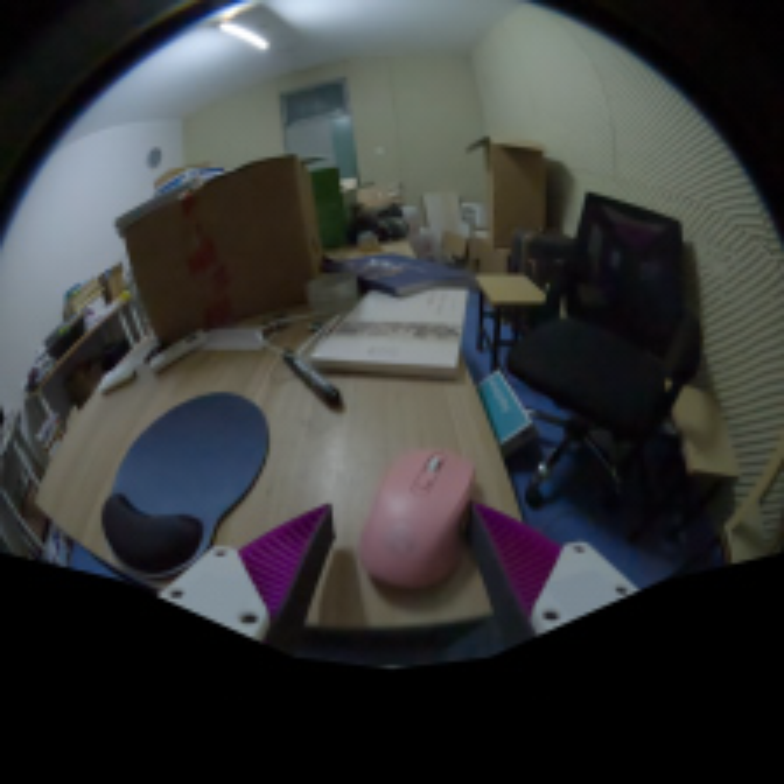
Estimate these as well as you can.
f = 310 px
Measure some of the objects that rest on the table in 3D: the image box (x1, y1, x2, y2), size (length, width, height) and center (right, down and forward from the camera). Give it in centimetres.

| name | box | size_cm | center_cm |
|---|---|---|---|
| pink computer mouse | [360, 448, 476, 588] | [8.4, 5.4, 5.2] | [1.8, 8.0, 17.4] |

